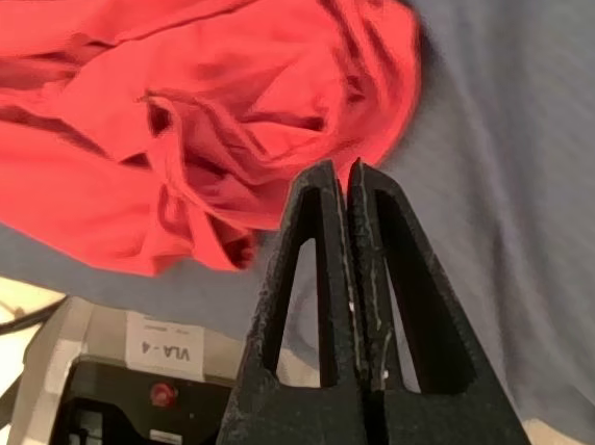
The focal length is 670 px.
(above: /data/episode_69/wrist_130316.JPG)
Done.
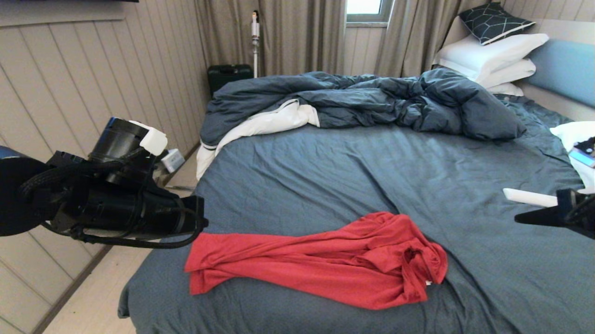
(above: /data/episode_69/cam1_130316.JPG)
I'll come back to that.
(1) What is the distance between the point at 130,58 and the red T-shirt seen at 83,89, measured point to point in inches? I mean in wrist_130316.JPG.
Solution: Roughly 1.3 in.
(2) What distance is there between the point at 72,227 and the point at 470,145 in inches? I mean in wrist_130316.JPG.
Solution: Roughly 8.9 in.
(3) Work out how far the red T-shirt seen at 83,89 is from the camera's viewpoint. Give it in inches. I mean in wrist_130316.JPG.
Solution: Roughly 13.8 in.
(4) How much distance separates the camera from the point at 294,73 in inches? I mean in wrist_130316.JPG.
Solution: Roughly 12.3 in.
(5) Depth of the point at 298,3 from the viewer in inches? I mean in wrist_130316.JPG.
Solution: Roughly 12.3 in.
